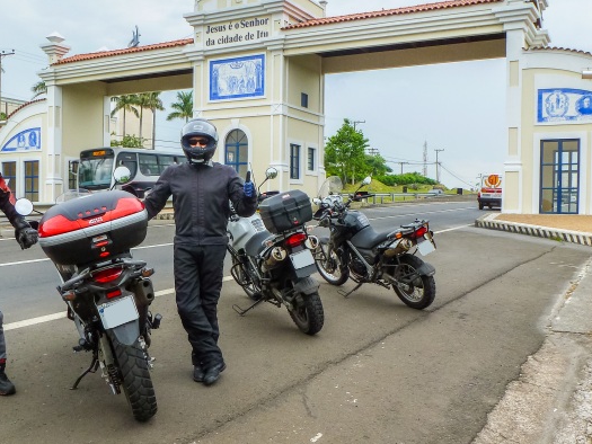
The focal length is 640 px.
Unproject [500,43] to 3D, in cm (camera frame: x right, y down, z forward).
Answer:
(775, -679, 2440)

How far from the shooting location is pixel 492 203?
33263 millimetres

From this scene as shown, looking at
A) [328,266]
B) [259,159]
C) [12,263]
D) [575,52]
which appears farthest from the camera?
[259,159]

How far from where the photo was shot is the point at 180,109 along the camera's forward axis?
6025 centimetres

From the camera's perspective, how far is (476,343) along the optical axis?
563 centimetres

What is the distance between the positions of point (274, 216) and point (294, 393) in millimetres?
1789

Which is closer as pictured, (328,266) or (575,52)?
(328,266)

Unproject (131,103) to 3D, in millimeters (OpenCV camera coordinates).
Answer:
(-15079, -10892, 58188)

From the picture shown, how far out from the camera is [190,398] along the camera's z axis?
4.11 metres

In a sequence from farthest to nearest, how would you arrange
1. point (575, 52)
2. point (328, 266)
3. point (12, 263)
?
point (575, 52) > point (12, 263) > point (328, 266)

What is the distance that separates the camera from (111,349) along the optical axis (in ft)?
11.9

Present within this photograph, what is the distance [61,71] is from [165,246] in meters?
22.7

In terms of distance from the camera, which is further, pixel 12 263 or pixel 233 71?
pixel 233 71

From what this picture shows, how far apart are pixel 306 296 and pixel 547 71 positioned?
61.5 ft

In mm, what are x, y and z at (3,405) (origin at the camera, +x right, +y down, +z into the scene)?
(-1819, 1141, 3930)

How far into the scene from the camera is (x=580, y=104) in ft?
69.7

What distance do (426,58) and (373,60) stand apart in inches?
88.5

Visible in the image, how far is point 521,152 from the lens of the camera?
2169 cm

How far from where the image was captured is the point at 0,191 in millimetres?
4319

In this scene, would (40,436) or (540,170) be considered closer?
(40,436)

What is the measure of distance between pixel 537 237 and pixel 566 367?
1110 centimetres

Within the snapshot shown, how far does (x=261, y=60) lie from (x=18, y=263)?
60.9 ft

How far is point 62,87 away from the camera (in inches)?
1276
